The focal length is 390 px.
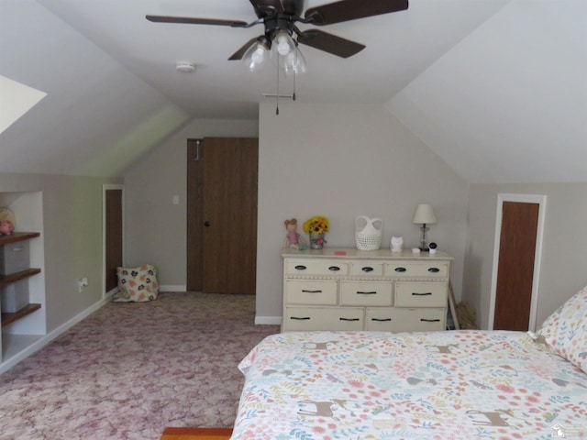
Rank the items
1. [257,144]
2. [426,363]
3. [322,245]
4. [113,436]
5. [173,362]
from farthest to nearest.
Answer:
1. [257,144]
2. [322,245]
3. [173,362]
4. [113,436]
5. [426,363]

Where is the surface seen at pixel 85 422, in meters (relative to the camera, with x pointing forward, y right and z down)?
(2.32, -1.23, 1.20)

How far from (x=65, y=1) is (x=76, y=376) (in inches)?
96.7

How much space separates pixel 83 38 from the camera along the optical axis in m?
2.21

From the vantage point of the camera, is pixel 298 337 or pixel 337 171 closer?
pixel 298 337

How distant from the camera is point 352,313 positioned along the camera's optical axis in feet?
11.4

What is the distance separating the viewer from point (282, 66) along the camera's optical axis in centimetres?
184

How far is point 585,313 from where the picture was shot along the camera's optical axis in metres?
1.83

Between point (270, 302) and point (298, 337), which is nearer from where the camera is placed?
point (298, 337)

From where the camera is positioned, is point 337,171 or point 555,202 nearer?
point 555,202

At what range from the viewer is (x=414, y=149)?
389cm

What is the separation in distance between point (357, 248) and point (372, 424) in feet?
8.48

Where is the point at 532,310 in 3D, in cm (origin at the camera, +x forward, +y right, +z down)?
(277, 169, 64)

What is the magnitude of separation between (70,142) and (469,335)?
319 cm

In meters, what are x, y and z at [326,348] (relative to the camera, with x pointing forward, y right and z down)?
(1.89, 0.16, 0.62)

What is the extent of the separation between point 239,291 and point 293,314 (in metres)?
1.75

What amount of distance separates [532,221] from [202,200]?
376cm

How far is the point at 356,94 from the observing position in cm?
347

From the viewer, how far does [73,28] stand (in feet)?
6.83

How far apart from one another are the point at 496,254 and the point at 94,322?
387cm

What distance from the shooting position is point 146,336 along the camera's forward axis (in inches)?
143

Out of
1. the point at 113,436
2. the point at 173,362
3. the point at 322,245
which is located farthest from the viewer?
the point at 322,245

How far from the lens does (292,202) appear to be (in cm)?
392
